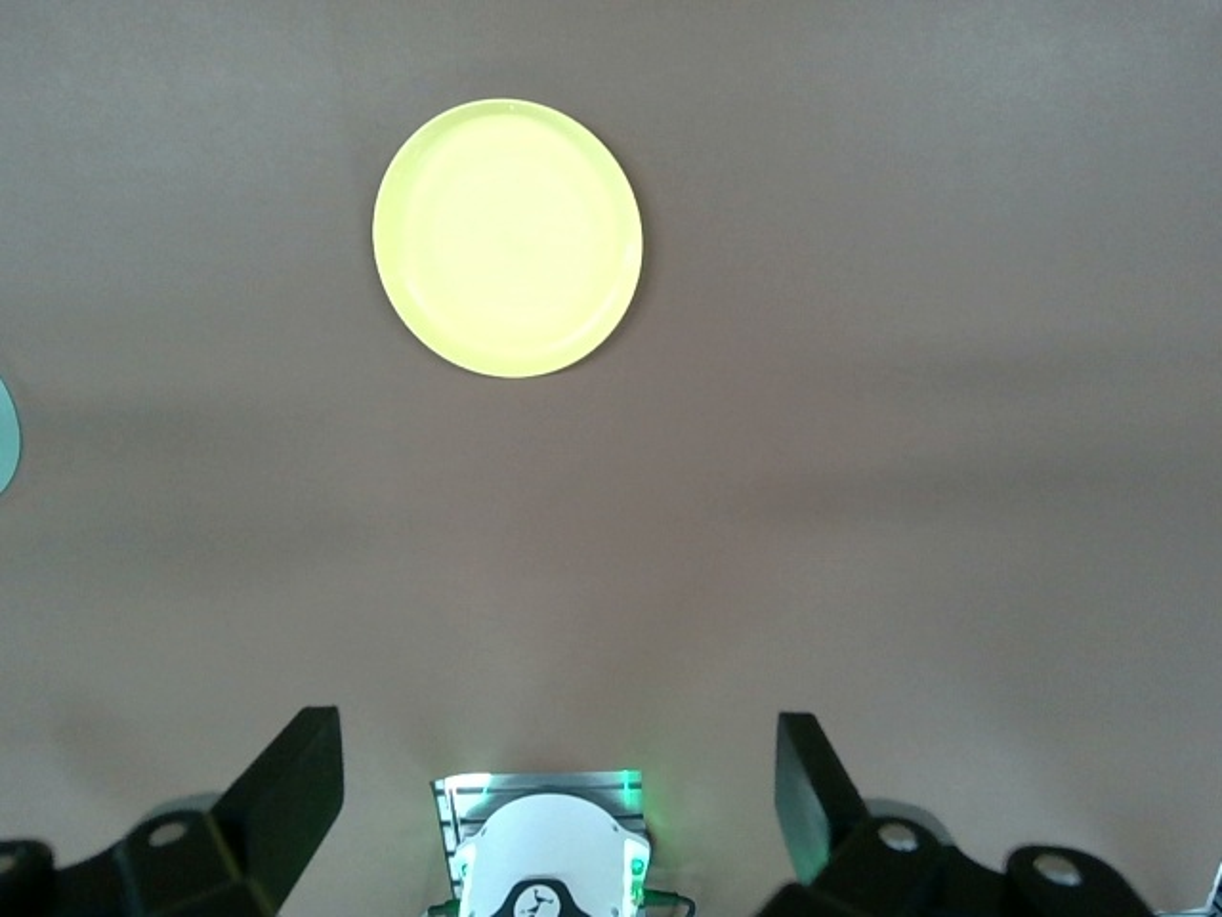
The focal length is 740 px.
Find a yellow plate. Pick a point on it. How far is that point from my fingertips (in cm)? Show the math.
Where the fingertips would meet: at (567, 730), depth ≈ 16.4 cm
Yellow plate: at (506, 218), depth ≈ 51.5 cm
Ahead = object depth - fingertip depth = 51.5 - 16.4 = 35.1 cm
Right of the fingertips ≈ -6.5 cm
Down from the fingertips ≈ -22.9 cm
Total distance = √(ahead² + right² + down²) = √(35.1² + (-6.5)² + (-22.9)²) = 42.4 cm
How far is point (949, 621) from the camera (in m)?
0.63
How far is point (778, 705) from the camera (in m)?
0.66
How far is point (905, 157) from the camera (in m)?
0.50
